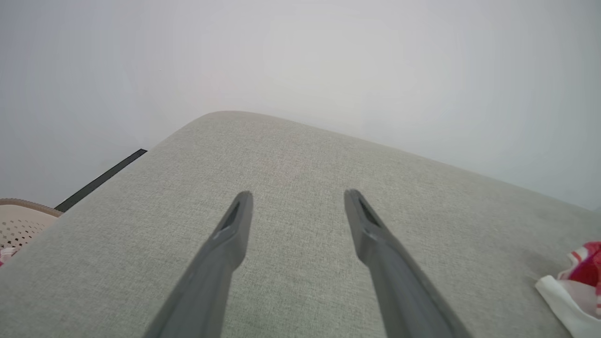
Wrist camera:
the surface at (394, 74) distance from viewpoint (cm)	44.2
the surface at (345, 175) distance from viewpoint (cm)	29.9
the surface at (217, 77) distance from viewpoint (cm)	50.8
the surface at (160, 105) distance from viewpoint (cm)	56.1
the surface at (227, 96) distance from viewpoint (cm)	53.2
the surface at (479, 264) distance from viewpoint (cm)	22.1
